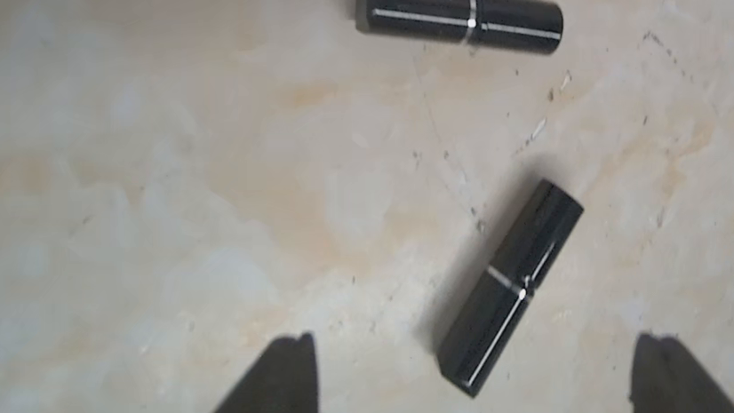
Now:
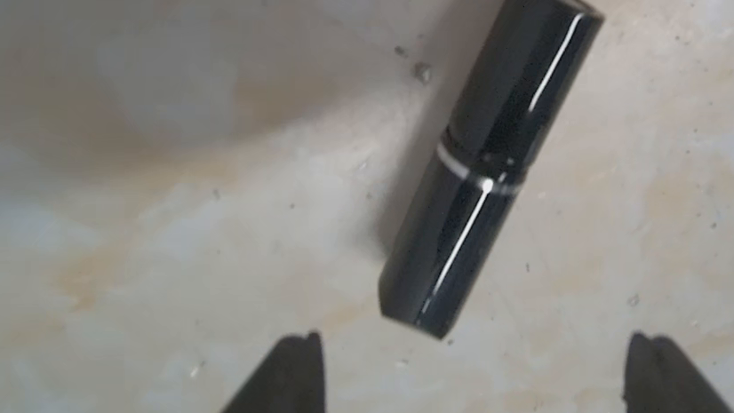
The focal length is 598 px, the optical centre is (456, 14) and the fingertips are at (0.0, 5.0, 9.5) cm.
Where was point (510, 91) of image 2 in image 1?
[534, 240]
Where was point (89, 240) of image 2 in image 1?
[271, 297]
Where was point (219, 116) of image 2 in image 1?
[373, 228]
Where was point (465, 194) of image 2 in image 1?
[507, 297]
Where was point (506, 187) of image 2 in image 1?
[527, 298]
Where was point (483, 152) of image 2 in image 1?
[517, 274]
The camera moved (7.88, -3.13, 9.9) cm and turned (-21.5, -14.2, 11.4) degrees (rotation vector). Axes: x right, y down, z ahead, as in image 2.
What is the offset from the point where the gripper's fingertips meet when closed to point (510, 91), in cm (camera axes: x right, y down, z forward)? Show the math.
In image 1: (534, 240)
Lens distortion: small
Without the rotation = (534, 240) rotated by (21.5, 14.2, -11.4) degrees = (706, -22)
Parallax in x = 706 − 510 = 196 px
Pixels from centre = 706 − 456 = 250 px
Depth = (focal length × move right − pixels from centre × move ahead) / parallax = (598 × 7.88 − 250 × 9.9) / 196 = (4712.24 − 2475) / 196 = 2237.24 / 196 = 11.4 cm
Right of the camera = (x − centre x) × depth / focal length = (510 − 456) × 11.4 / 598 = 1.0 cm
Down from the camera = (y − centre y) × depth / focal length = (91 − 14) × 11.4 / 598 = 1.5 cm
From the fingertips = (right, down, depth) − fingertips = (1.0, 1.5, 11.4) − (0.0, 5.0, 9.5) = (1.0, -3.5, 1.9) cm
Between the fingers? no
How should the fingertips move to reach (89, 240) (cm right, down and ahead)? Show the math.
In image 1: (271, 297)
Lens distortion: small
Without the rotation = (271, 297) rotated by (21.5, 14.2, -11.4) degrees = (466, 62)
Parallax in x = 466 − 89 = 377 px
Pixels from centre = 466 − 456 = 10 px
Depth = (focal length × move right − pixels from centre × move ahead) / parallax = (598 × 7.88 − 10 × 9.9) / 377 = (4712.24 − 99) / 377 = 4613.24 / 377 = 12.2 cm
Right of the camera ≈ -7.5 cm
Down from the camera ≈ 4.3 cm
From the fingertips = (right, down, depth) − fingertips = (-7.5, 4.3, 12.2) − (0.0, 5.0, 9.5) = (-7.5, -0.7, 2.7) cm
Between the fingers? no
